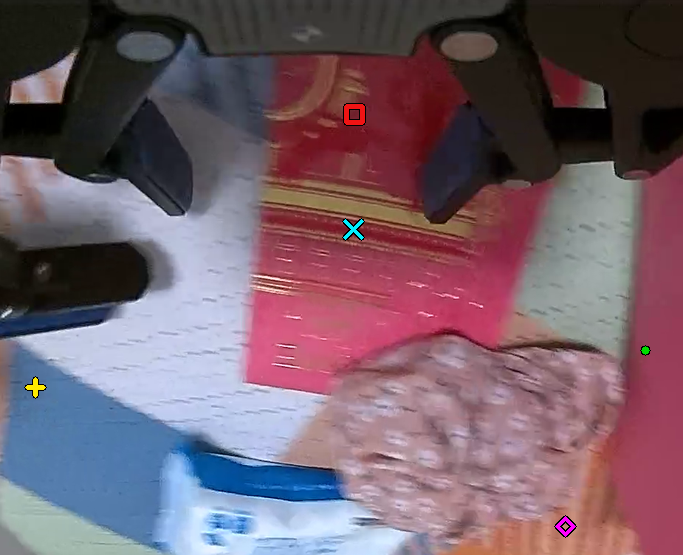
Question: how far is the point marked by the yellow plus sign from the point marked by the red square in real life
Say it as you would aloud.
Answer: Eighteen centimetres.

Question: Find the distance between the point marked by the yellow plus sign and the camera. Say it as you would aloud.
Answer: Twenty-one centimetres.

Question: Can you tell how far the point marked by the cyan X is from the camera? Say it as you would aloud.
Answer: Seventeen centimetres.

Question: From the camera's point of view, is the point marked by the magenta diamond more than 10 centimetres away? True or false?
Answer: True.

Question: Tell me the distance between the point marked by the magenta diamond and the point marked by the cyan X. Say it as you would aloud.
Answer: Twenty-one centimetres.

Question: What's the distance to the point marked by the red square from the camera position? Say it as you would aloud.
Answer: Fifteen centimetres.

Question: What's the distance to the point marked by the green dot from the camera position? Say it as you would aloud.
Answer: Seventeen centimetres.

